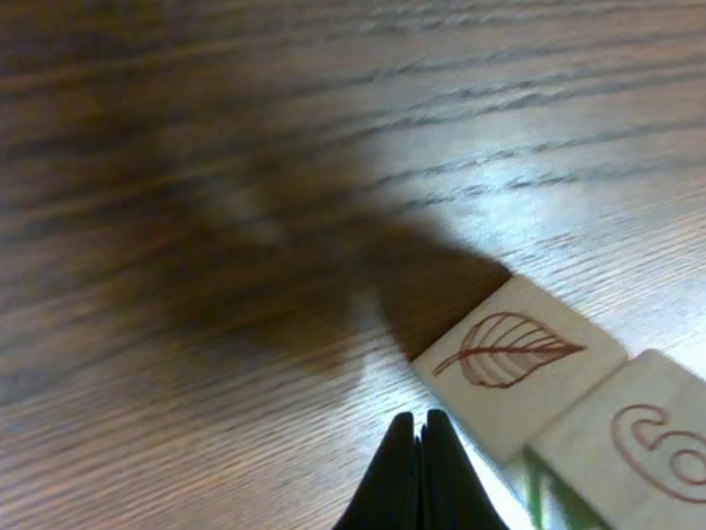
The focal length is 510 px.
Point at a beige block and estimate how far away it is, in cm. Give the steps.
Location: (523, 356)
Opposite edges: (455, 416), (574, 314)
Span in pixels = sqrt((574 - 455)^2 + (416 - 314)^2) = 157 px
True span: about 3.0 cm
Distance from the camera = focal length * true span / span in pixels = 510 * 3.0 / 157 = 9.7 cm
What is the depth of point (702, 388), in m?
0.081
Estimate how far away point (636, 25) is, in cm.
9.9
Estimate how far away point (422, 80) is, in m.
0.079
